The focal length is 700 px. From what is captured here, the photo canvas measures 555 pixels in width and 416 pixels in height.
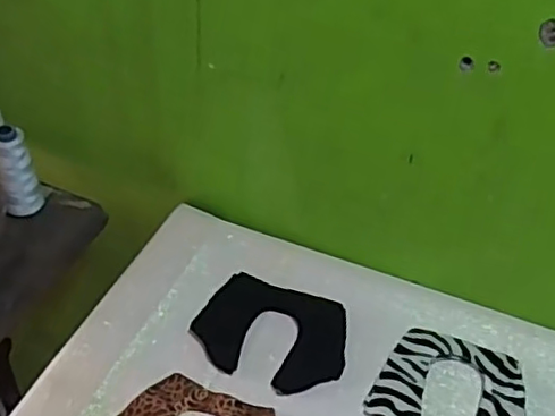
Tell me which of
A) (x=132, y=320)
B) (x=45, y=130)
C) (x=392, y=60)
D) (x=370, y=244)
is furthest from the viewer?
(x=45, y=130)

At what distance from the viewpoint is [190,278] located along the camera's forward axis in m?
0.786

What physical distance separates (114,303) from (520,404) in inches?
17.12

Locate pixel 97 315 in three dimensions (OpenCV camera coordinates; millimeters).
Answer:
(-188, 113, 747)

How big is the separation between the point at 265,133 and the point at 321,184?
85 millimetres

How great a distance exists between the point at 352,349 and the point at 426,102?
269 mm

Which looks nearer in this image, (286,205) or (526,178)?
(526,178)

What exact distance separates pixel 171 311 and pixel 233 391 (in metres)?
0.115

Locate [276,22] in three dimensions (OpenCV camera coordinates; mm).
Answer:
(-1, -178, 676)

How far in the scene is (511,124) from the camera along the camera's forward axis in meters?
0.645

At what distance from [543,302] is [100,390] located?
0.478 metres

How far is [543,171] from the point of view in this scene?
66.1cm

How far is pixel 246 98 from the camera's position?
2.464ft

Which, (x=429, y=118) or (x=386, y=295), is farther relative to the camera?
(x=386, y=295)

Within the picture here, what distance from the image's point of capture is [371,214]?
0.784 m

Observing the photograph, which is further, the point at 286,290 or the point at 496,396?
the point at 286,290

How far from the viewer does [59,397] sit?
2.199 ft

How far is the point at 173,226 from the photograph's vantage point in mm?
850

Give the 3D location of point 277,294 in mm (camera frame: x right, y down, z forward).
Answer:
(0, 97, 784)

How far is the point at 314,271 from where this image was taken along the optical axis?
81.6 cm

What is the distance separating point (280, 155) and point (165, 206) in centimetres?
20.7

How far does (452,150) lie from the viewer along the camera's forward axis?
68.8 centimetres

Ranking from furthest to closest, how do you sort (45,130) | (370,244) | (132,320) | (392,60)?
1. (45,130)
2. (370,244)
3. (132,320)
4. (392,60)
